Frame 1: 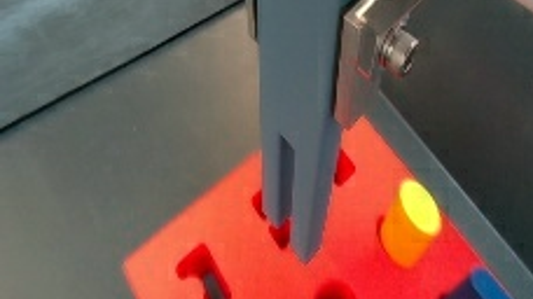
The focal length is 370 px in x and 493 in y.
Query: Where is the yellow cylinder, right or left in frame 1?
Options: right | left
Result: right
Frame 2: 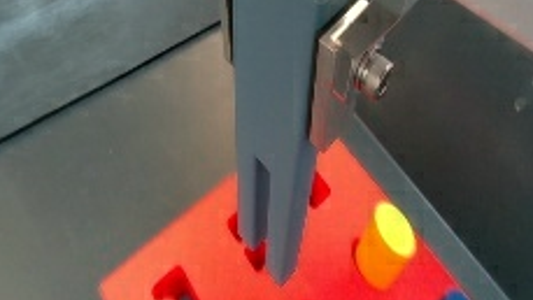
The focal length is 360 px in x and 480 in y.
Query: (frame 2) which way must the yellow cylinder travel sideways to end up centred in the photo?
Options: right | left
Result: left
